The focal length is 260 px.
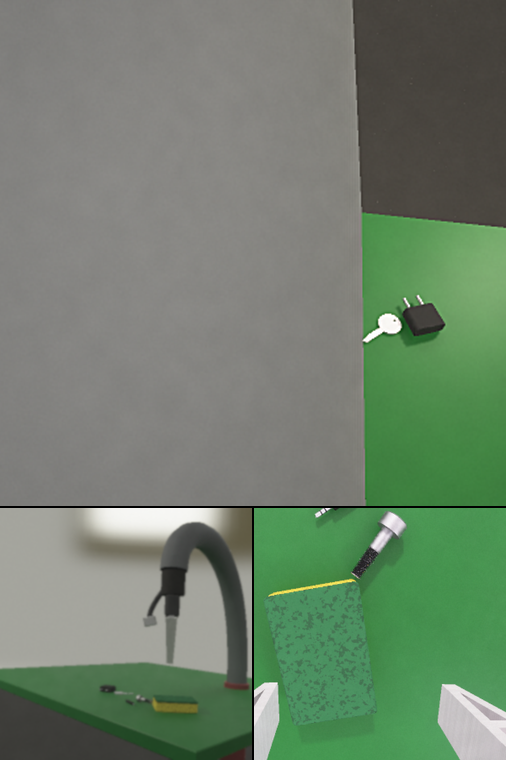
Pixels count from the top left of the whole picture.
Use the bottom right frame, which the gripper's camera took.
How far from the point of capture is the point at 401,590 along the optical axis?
0.684 ft

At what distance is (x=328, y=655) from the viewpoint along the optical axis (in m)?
0.183

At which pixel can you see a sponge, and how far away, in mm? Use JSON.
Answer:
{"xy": [322, 651], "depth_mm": 181}

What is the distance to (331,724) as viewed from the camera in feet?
0.756

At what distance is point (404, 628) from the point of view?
0.715 ft

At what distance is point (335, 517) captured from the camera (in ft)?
0.606

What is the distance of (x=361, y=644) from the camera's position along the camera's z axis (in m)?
0.185

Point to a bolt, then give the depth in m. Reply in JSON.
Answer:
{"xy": [387, 531], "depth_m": 0.181}

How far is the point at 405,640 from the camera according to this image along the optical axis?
22.1 centimetres
